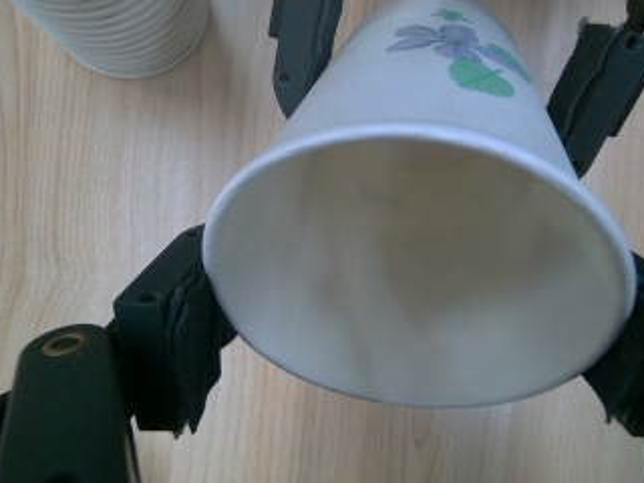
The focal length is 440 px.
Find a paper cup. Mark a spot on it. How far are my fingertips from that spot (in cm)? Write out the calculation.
Where the fingertips would meet: at (380, 249), depth: about 11.2 cm
Paper cup: at (417, 256), depth: about 11.2 cm
Ahead = object depth - fingertip depth = 11.2 - 11.2 = 0.0 cm
Right of the fingertips: about 0.9 cm
Down from the fingertips: about 0.2 cm
Straight-line distance = sqrt(ahead^2 + right^2 + down^2) = sqrt(0.0^2 + 0.9^2 + 0.2^2) = 0.9 cm
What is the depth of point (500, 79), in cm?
7.3
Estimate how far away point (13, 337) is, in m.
0.197
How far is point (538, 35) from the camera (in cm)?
22.7
